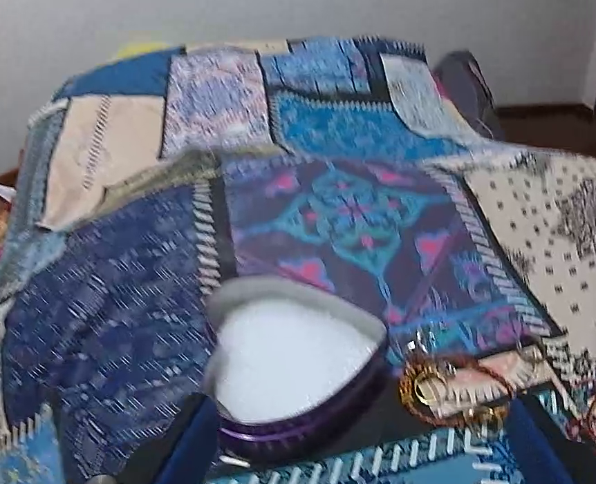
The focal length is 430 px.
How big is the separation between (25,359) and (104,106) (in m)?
0.491

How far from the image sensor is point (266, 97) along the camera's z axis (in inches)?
26.56

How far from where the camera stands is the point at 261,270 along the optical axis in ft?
0.965

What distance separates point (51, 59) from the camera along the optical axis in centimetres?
120.0

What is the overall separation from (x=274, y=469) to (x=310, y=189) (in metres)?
0.218

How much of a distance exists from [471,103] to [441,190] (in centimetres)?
130.0

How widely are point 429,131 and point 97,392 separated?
61.5cm

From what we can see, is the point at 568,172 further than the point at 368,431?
Yes

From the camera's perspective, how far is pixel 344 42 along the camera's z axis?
0.793 m

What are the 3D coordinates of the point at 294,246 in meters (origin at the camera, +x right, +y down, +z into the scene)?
(-0.003, 0.003, 0.303)

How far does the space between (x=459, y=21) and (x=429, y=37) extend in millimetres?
152

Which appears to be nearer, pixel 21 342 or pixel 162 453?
pixel 162 453

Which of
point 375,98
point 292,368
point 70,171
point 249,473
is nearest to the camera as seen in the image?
point 249,473

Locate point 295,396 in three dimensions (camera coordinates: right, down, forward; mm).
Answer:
(-2, 72, 190)

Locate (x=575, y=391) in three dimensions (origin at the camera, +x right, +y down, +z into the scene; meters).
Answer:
(0.164, 0.087, 0.203)

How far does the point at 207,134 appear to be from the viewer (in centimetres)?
60.4

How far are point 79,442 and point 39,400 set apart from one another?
2.05 inches

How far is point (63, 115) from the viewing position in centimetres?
59.3

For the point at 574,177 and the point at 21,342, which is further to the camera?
the point at 574,177

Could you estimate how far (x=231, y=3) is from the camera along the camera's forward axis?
1282 mm

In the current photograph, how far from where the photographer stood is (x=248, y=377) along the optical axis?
0.663ft

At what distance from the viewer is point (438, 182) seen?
347mm

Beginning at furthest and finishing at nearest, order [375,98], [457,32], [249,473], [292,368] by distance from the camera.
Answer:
1. [457,32]
2. [375,98]
3. [292,368]
4. [249,473]
